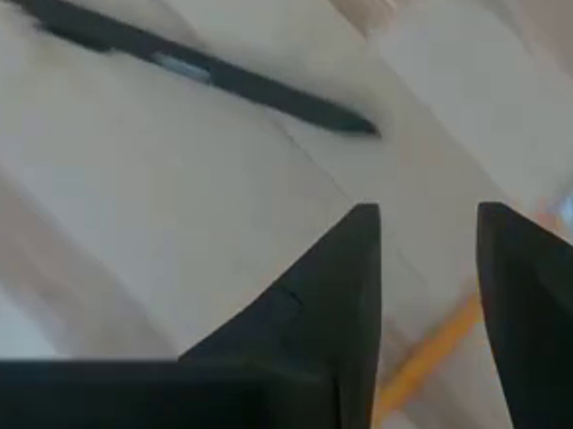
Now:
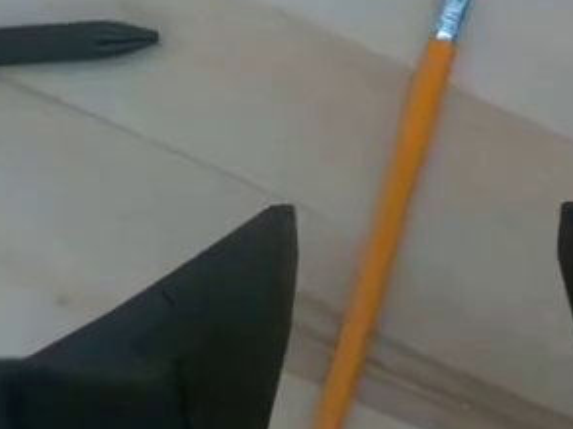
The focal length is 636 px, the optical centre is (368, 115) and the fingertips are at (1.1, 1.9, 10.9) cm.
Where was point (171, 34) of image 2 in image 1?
[387, 134]
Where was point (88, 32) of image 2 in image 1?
[339, 114]
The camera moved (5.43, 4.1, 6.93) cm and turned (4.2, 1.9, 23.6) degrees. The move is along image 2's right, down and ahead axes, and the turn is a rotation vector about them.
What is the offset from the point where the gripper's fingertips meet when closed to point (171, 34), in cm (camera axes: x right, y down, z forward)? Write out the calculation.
Match in image 1: (387, 134)
Lens distortion: small
Corrected for the turn = (387, 134) rotated by (-4.2, -1.9, -23.6) degrees = (382, 175)
Shift in x = 382 - 171 = 211 px
Pixels from centre = 382 - 368 = 14 px
Depth = (focal length * move right - pixels from centre * move ahead) / shift = (636 * 5.43 - 14 * 6.93) / 211 = (3453.48 - 97.02) / 211 = 3356.46 / 211 = 15.9 cm
Right of the camera = (x - centre x) * depth / focal length = (171 - 368) * 15.9 / 636 = -4.9 cm
Down from the camera = (y - centre y) * depth / focal length = (34 - 115) * 15.9 / 636 = -2.0 cm
Offset = (right, down, depth) - fingertips = (-4.9, -2.0, 15.9) - (1.1, 1.9, 10.9) = (-6.0, -3.9, 5.0) cm
Between the fingers? no
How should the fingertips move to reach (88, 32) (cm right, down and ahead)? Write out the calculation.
Match in image 1: (339, 114)
Lens distortion: small
Corrected for the turn = (339, 114) rotated by (-4.2, -1.9, -23.6) degrees = (330, 176)
Shift in x = 330 - 88 = 242 px
Pixels from centre = 330 - 368 = -38 px
Depth = (focal length * move right - pixels from centre * move ahead) / shift = (636 * 5.43 - (-38) * 6.93) / 242 = (3453.48 - (-263.34)) / 242 = 3716.82 / 242 = 15.4 cm
Right of the camera = (x - centre x) * depth / focal length = (88 - 368) * 15.4 / 636 = -6.8 cm
Down from the camera = (y - centre y) * depth / focal length = (32 - 115) * 15.4 / 636 = -2.0 cm
Offset = (right, down, depth) - fingertips = (-6.8, -2.0, 15.4) - (1.1, 1.9, 10.9) = (-7.9, -3.9, 4.5) cm
Between the fingers? no
